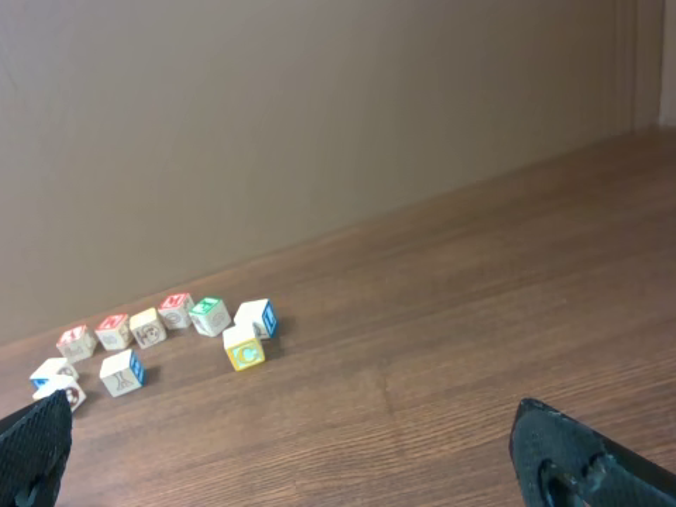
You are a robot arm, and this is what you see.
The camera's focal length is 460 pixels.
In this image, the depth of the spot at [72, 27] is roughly 19 in.
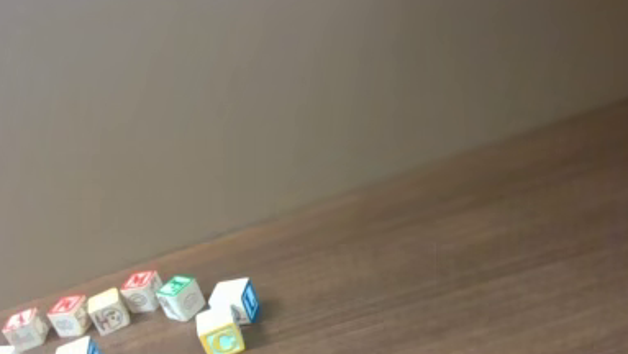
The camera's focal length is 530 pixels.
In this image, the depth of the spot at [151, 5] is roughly 21 in.
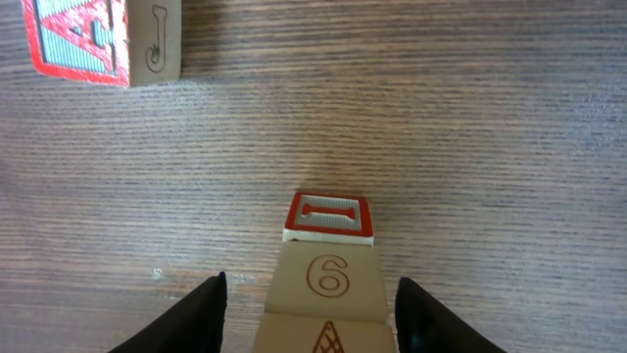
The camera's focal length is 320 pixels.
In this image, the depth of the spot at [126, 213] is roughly 6 in.
